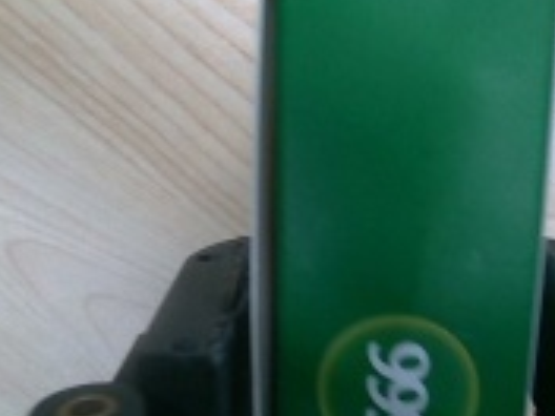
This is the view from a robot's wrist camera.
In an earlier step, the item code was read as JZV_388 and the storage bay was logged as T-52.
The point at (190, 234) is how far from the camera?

21 cm

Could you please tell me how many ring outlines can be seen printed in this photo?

There is one ring outline.

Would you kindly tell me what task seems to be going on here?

The gripper seems to be grasping or handling a green box.

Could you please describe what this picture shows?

A green box-like object with a circled pale marking is seen close up in front of black gripper parts, with a light wood-grain surface behind.

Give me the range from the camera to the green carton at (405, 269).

7 cm

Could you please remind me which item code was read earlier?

The item code read earlier was JZV_388.

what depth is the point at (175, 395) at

7 cm

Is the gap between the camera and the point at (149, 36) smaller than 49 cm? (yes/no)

yes

